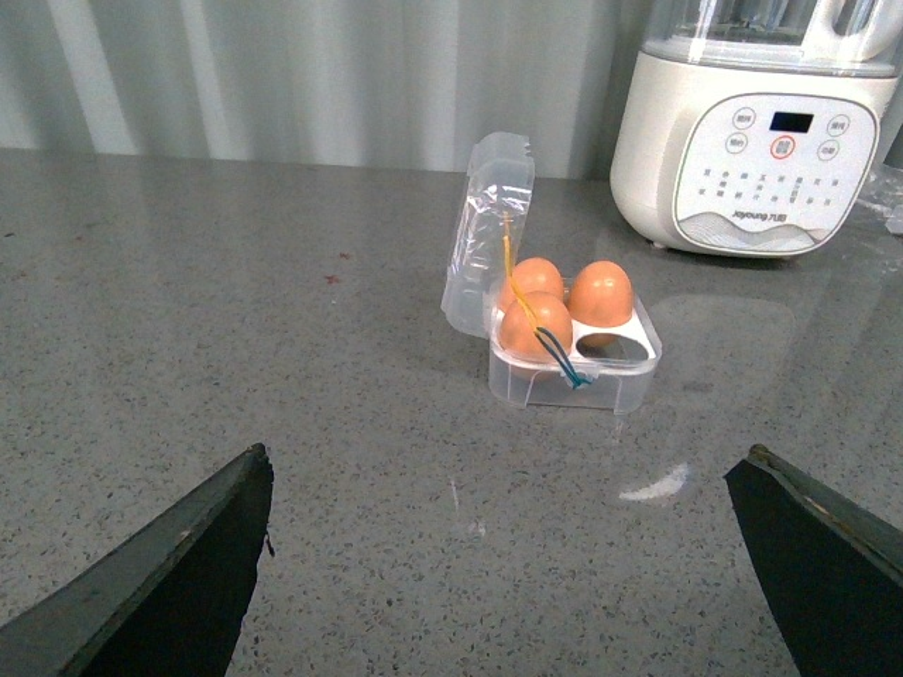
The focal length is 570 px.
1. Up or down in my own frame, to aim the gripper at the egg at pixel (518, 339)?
down
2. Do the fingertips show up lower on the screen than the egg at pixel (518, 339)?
yes
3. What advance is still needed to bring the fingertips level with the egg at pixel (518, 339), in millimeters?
roughly 201 millimeters
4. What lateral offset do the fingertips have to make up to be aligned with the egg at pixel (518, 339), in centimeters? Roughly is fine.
right: 3 centimeters
